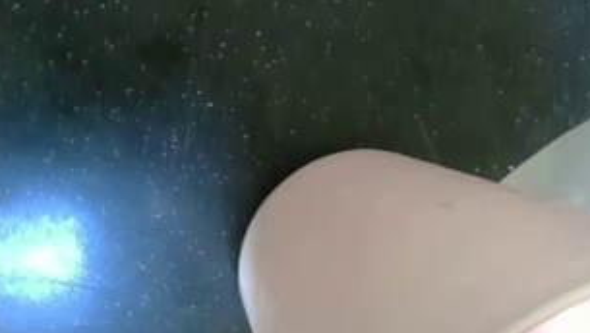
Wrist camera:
Q1. Depth-wise, which is further back, the spot at pixel (182, 258) or the spot at pixel (354, 287)?
A1. The spot at pixel (182, 258).

Q2. How distant is the spot at pixel (0, 78) from the spot at pixel (91, 101)?
A2. ~2.0 centimetres.

Q3. How far off is the spot at pixel (91, 101) from whoever took this picture?
A3. ~13.0 centimetres.

Q4. how far away is the spot at pixel (354, 287) from the spot at pixel (41, 262)
A4. ~7.4 centimetres.

Q5. please estimate depth for the spot at pixel (0, 78)
A5. ~12.0 centimetres.

Q6. I'd like the distance from the camera to the spot at pixel (109, 22).
A6. ~12.7 centimetres.

